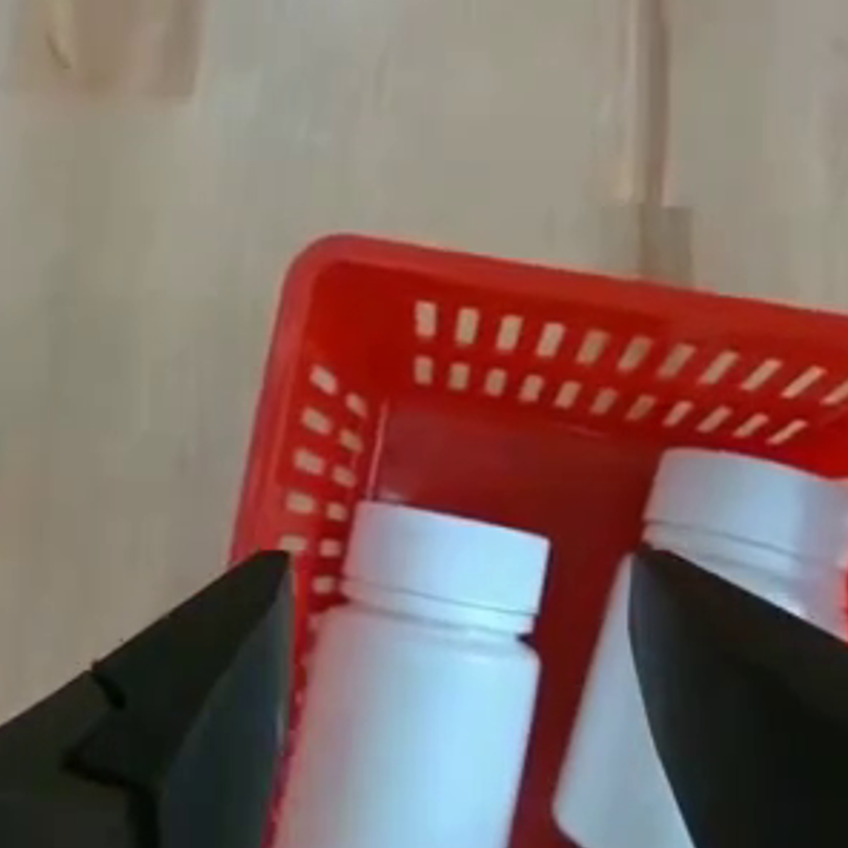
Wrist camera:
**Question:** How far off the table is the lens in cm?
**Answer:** 19.6 cm

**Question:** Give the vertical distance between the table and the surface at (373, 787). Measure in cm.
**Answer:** 4.1 cm

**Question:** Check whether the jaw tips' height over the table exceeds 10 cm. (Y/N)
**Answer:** N

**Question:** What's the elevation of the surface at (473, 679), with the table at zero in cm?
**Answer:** 3.9 cm

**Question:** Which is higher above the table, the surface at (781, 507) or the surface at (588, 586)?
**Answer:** the surface at (781, 507)

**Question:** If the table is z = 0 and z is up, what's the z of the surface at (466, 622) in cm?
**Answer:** 3.8 cm

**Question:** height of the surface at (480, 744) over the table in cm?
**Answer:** 3.8 cm

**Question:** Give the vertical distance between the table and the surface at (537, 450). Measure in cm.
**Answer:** 0.0 cm

